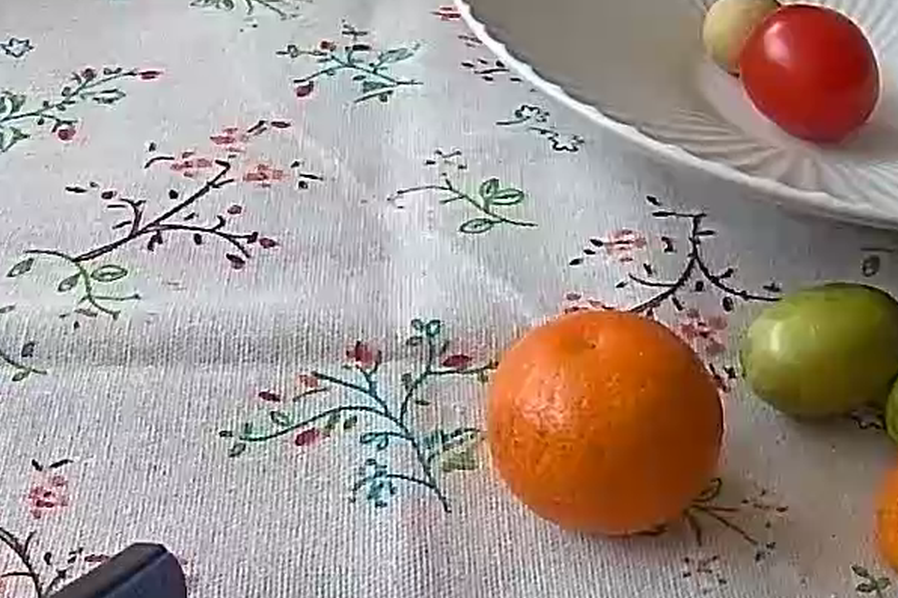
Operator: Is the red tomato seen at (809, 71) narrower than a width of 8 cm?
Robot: yes
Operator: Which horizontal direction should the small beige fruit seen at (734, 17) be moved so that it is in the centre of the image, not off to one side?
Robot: left
